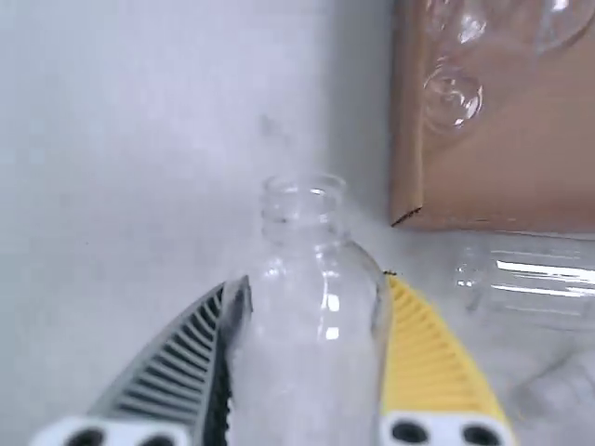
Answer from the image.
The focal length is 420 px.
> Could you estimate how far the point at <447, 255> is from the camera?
20.1 cm
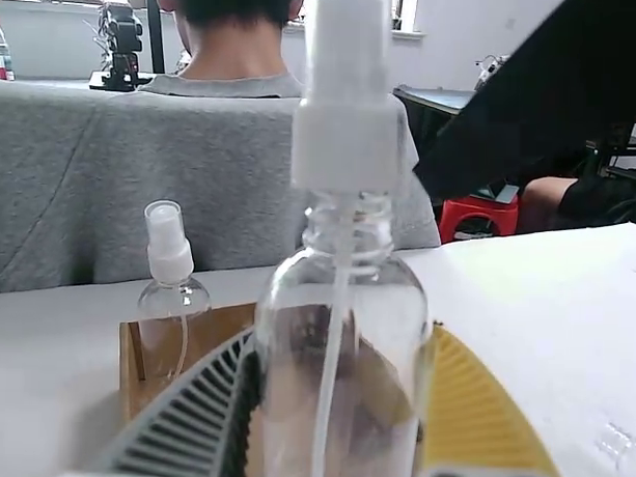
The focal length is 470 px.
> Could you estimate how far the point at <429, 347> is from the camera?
12.1 cm
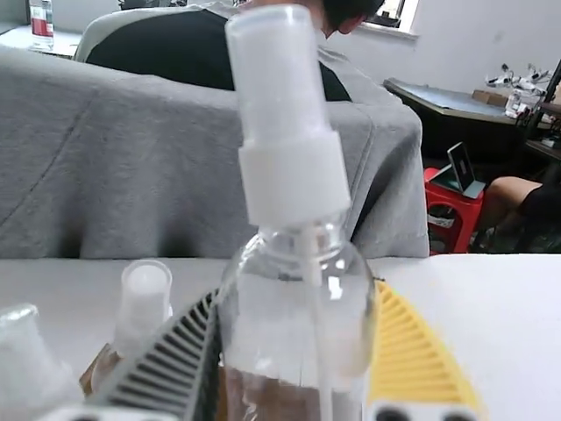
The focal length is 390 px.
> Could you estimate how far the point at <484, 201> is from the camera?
155.9 cm
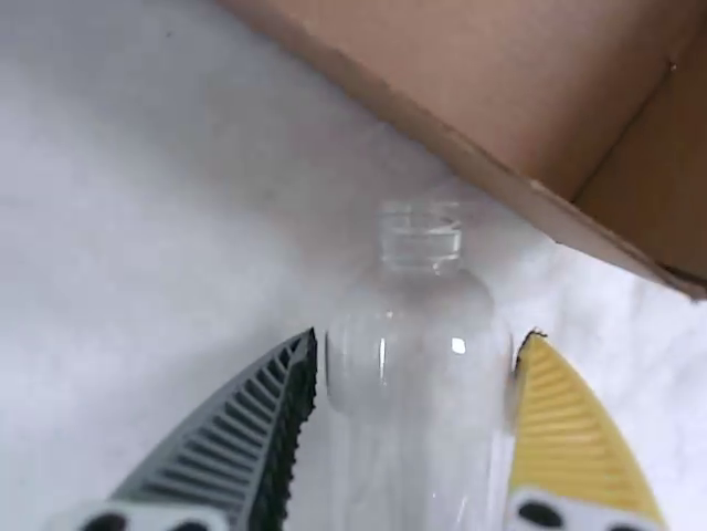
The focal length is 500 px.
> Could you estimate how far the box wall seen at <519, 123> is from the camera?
12.7 cm
